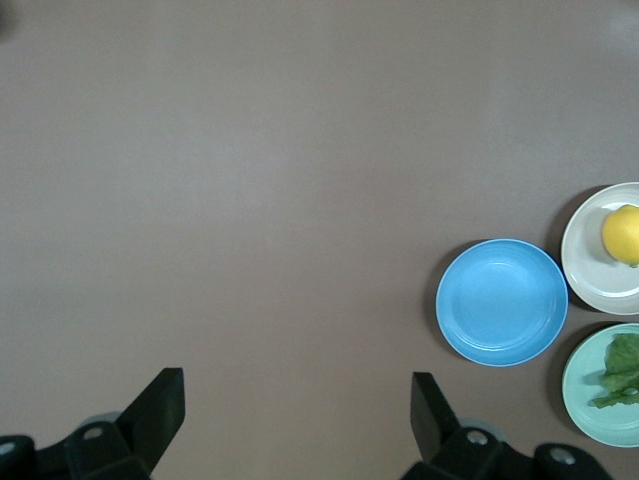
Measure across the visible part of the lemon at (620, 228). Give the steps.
True span ≈ 7.5 cm
Edges: (620, 208), (620, 261)
Span in the image = 261 − 208 = 53 px
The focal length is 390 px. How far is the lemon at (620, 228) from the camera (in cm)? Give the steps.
Depth = focal length × true span / span in the image = 390 × 7.5 / 53 = 55.2 cm
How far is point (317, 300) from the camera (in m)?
0.616
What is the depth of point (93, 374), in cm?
64.8
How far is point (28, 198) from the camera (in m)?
0.625
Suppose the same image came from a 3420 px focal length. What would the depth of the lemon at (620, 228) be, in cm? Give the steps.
Depth = focal length × true span / span in the image = 3420 × 7.5 / 53 = 484.0 cm
